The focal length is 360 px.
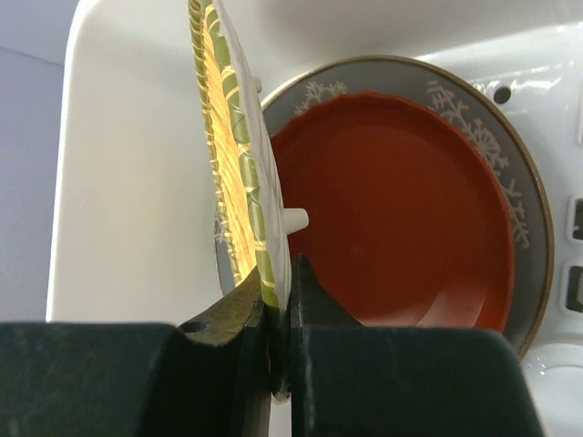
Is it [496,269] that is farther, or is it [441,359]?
[496,269]

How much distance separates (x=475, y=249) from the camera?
0.17 metres

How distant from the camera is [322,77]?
0.729ft

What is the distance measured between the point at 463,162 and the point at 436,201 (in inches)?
0.90

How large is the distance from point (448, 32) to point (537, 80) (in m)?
0.05

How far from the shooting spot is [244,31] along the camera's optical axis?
220 millimetres

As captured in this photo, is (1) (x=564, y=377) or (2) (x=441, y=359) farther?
(1) (x=564, y=377)

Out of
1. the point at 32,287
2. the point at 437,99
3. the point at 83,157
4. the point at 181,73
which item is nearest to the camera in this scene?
the point at 437,99

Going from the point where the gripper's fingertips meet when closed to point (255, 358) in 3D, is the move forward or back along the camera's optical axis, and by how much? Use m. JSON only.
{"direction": "back", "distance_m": 0.073}

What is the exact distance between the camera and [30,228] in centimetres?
60.8

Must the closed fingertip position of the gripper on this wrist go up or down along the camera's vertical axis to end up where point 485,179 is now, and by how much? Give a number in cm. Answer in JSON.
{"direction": "up", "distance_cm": 3.5}

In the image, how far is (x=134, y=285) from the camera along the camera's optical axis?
0.27 m

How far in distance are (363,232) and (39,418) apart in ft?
0.61

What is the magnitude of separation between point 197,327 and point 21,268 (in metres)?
0.70

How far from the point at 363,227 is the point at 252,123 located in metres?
0.12

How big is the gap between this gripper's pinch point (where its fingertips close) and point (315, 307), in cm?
6.2

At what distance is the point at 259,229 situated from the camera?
0.10 metres

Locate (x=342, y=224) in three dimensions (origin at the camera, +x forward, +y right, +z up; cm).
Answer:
(21.2, 2.6, -0.5)

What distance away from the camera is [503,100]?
0.18 meters

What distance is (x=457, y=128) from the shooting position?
0.17 m

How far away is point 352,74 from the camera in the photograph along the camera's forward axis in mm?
209

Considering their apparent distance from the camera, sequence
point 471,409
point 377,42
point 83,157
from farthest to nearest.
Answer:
point 83,157 → point 377,42 → point 471,409

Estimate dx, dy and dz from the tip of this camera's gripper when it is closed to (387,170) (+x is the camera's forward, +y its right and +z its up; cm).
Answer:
(4.7, 5.4, 4.4)

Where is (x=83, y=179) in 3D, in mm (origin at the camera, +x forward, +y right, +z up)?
(245, -148, 25)

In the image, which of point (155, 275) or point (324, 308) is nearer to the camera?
point (324, 308)

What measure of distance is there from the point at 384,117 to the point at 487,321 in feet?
0.37

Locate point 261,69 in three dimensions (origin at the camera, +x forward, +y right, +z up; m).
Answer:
(0.270, -0.028, 0.111)
